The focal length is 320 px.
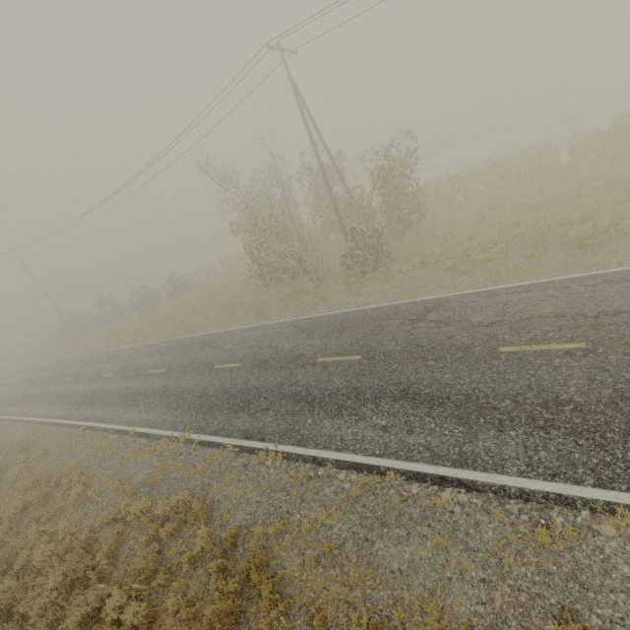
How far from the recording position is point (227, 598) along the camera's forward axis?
614 centimetres

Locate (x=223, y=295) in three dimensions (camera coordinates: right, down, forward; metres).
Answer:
(-7.77, -1.64, 26.89)

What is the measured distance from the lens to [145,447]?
39.2 ft

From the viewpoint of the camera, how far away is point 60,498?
11148 millimetres

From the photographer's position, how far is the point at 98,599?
7117 millimetres

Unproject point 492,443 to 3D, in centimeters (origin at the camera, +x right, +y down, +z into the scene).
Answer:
(361, 261, 641)

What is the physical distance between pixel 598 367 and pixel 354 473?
228 inches

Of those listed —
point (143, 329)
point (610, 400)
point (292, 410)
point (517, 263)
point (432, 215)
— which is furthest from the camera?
point (143, 329)

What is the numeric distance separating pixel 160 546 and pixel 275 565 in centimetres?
349

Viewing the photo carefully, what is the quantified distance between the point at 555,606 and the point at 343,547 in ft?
10.9

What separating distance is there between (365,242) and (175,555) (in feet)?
47.8

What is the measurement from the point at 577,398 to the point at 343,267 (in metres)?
13.3

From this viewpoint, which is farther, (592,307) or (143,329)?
(143,329)

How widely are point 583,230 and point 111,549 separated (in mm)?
17719

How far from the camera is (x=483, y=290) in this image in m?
11.2

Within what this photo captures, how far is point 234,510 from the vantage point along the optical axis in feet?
25.8

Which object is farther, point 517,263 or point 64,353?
point 64,353

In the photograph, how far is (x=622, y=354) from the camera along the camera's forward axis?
679 cm

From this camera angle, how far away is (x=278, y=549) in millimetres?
6562

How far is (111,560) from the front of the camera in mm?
8078

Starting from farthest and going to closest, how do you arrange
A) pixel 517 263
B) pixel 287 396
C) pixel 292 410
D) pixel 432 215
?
pixel 432 215 > pixel 517 263 > pixel 287 396 > pixel 292 410

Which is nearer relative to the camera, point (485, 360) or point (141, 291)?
point (485, 360)

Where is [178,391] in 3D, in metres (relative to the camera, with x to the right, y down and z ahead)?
(-6.18, 3.46, 14.28)
